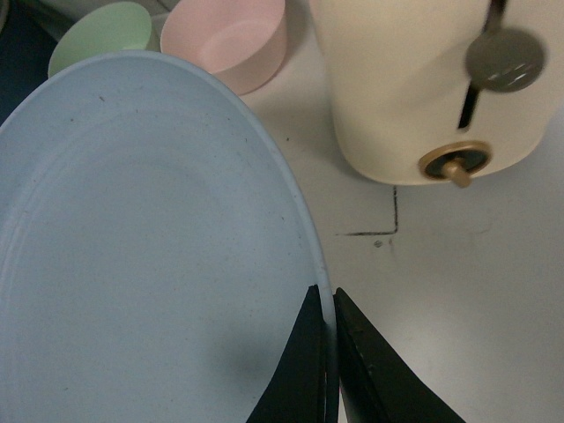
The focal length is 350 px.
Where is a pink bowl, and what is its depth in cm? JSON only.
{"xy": [233, 39], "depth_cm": 34.8}
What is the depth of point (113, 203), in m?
0.159
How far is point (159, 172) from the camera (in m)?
0.148
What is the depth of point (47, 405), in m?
0.158
